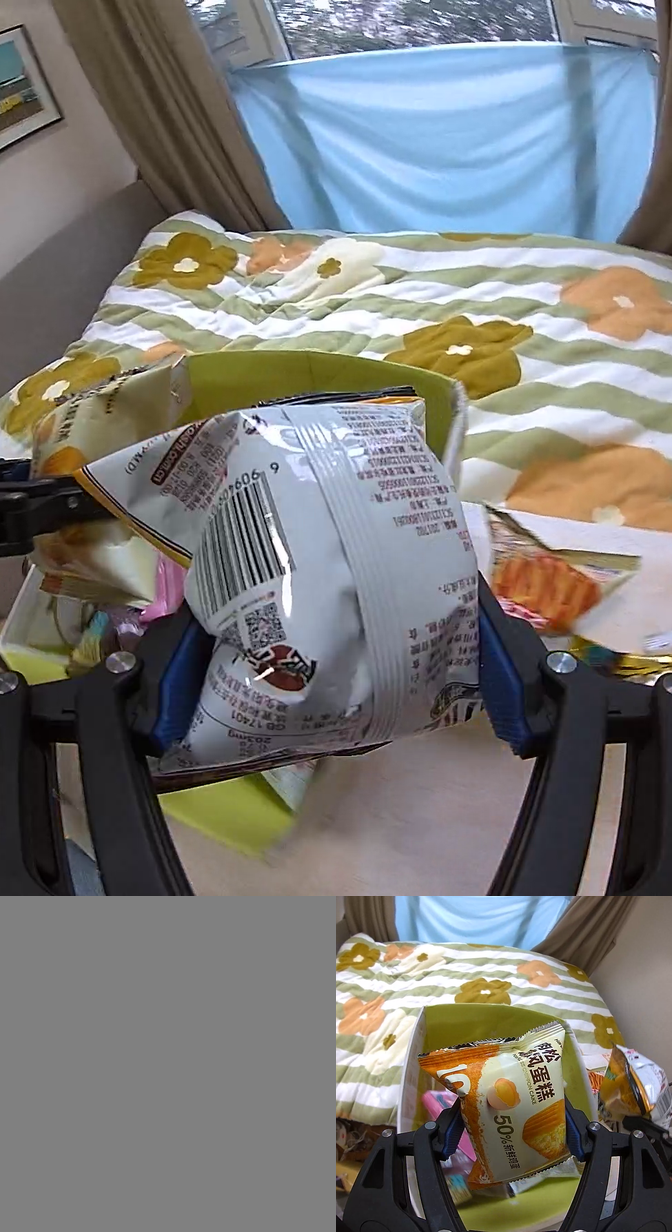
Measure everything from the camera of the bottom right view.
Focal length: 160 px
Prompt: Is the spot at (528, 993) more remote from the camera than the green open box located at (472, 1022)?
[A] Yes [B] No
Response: [A]

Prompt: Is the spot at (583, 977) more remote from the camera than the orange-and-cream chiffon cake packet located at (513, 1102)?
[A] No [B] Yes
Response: [B]

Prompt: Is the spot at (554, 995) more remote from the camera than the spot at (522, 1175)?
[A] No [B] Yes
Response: [B]

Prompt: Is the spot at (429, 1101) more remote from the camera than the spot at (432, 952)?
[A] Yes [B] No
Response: [B]

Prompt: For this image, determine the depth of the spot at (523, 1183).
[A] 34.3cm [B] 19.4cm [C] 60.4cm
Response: [B]

